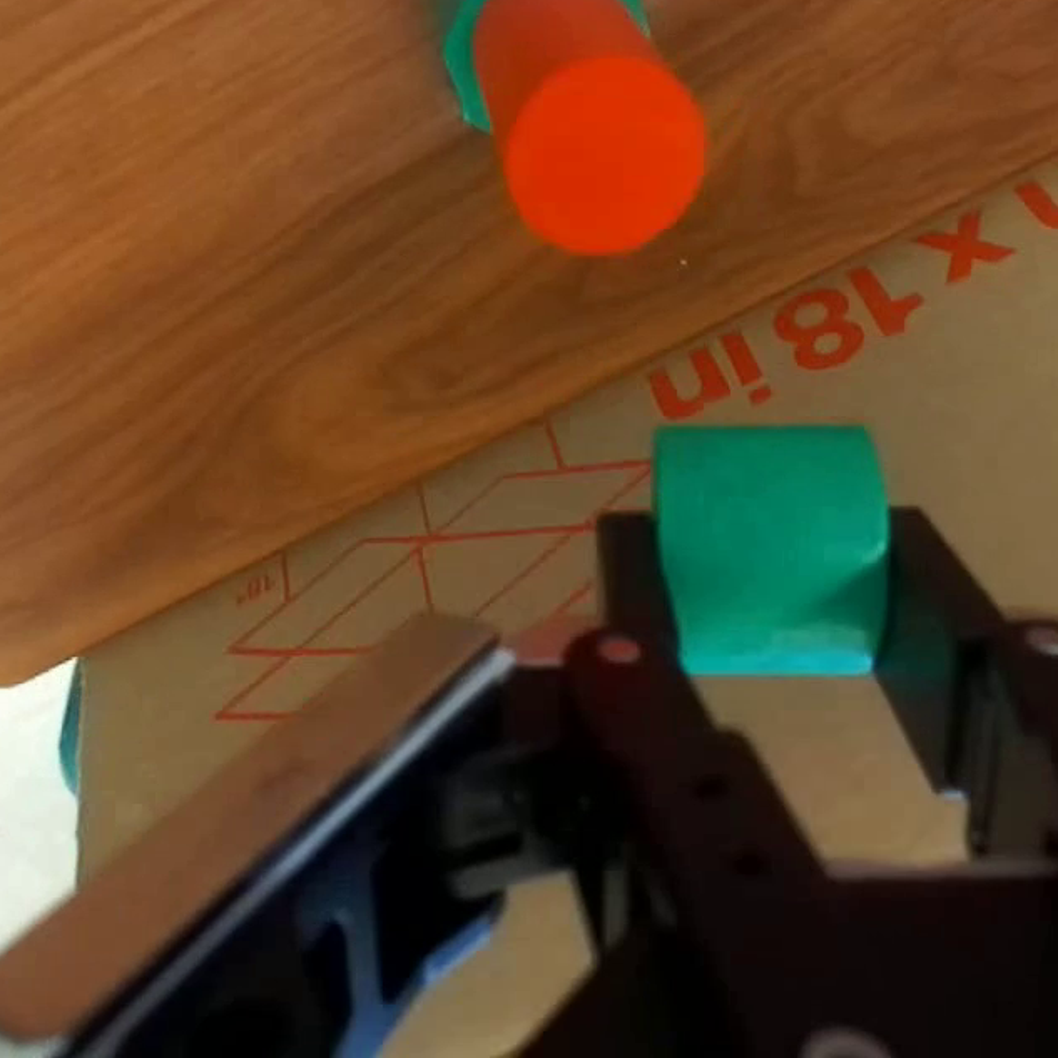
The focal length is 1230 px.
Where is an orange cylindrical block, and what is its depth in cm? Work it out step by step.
Pixel: (595, 119)
Edge pixels: (502, 164), (656, 52)
Size in the image = √((656 − 502)² + (164 − 52)²) = 190 px
Actual size ≈ 2.7 cm
Depth = focal length × actual size / size in the image = 1230 × 2.7 / 190 = 17.5 cm
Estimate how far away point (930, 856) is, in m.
0.265
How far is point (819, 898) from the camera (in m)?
0.084
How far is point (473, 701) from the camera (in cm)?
11.6
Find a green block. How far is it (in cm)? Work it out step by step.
Pixel: (766, 492)
Edge pixels: (771, 428), (771, 674)
Size in the image = 674 − 428 = 246 px
Actual size ≈ 3.3 cm
Depth = focal length × actual size / size in the image = 1230 × 3.3 / 246 = 16.5 cm
